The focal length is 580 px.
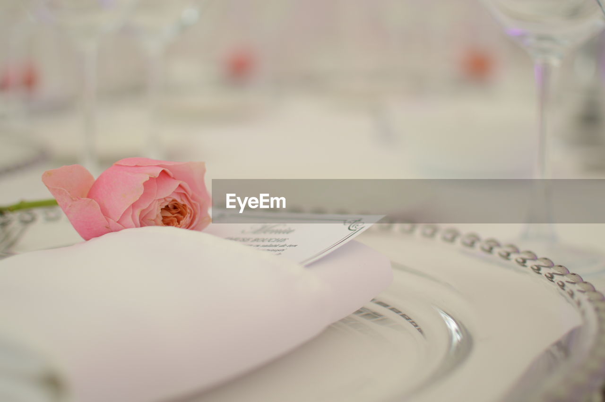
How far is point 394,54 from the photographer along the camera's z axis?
1443 mm

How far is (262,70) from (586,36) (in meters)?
1.16

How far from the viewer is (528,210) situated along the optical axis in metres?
0.39

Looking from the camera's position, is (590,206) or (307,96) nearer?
(590,206)

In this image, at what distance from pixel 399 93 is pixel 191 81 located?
49 centimetres

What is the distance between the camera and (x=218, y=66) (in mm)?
1544

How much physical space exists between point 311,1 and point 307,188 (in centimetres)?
157

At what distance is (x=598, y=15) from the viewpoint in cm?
35

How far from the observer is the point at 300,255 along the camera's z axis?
22 cm

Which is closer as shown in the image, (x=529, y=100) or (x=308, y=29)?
(x=529, y=100)

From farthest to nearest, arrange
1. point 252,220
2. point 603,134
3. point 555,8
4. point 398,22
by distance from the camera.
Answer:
point 398,22
point 603,134
point 555,8
point 252,220

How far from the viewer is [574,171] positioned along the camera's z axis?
1.98 ft

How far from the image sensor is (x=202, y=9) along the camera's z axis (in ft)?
2.09

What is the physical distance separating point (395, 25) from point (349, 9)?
1.85ft

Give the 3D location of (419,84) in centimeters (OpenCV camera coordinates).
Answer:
(28, -28, 140)

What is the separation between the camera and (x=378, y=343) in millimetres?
200

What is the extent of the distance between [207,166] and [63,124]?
1.39 ft

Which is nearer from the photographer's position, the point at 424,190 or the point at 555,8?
the point at 555,8

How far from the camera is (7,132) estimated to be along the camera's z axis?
2.04 feet

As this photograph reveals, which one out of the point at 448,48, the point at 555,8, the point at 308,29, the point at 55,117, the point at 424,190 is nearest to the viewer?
the point at 555,8

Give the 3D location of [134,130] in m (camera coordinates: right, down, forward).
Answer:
(-0.25, -0.10, 0.85)

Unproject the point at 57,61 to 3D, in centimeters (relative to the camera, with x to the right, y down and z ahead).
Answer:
(-61, -35, 145)

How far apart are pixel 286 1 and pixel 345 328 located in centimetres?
104
